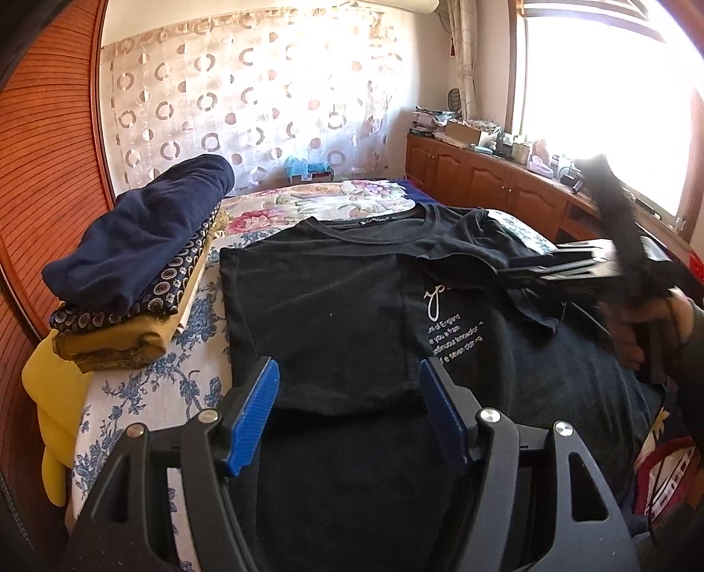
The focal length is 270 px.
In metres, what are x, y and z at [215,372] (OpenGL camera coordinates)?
(-0.110, -0.065, -0.194)

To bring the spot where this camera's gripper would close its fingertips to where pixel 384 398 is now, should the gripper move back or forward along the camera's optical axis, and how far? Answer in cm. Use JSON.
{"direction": "forward", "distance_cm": 4.9}

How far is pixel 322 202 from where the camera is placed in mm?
1192

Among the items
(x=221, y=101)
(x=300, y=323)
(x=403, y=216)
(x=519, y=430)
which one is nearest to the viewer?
(x=519, y=430)

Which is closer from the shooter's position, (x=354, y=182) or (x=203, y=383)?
(x=203, y=383)

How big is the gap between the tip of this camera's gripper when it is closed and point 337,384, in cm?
6.7

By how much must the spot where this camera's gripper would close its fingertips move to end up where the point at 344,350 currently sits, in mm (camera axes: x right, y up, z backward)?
(-5, -11, -83)

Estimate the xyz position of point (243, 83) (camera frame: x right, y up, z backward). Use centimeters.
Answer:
(-73.2, 143.9, -134.5)

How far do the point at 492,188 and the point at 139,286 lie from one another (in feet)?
5.597

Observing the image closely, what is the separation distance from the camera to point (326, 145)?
6.086 ft

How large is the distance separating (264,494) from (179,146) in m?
2.098

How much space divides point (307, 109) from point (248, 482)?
6.905 ft

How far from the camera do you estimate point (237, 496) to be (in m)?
0.115

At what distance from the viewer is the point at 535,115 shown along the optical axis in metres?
1.273

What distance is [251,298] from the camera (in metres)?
0.249

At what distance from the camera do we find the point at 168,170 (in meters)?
0.307

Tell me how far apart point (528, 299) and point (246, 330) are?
29.5cm

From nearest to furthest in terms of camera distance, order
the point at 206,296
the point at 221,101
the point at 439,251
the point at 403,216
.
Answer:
the point at 206,296, the point at 439,251, the point at 403,216, the point at 221,101

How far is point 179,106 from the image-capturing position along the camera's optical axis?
1.251m

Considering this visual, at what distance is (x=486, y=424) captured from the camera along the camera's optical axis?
67mm

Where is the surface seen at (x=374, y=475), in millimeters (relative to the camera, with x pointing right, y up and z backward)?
(14, -110, -136)

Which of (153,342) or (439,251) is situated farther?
(439,251)

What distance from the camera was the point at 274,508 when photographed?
11.5 cm

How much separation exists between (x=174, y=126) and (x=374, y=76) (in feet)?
4.966

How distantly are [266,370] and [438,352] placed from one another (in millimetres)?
152

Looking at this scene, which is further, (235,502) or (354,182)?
(354,182)

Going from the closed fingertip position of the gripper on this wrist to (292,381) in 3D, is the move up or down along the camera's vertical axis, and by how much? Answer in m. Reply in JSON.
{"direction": "down", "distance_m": 0.030}
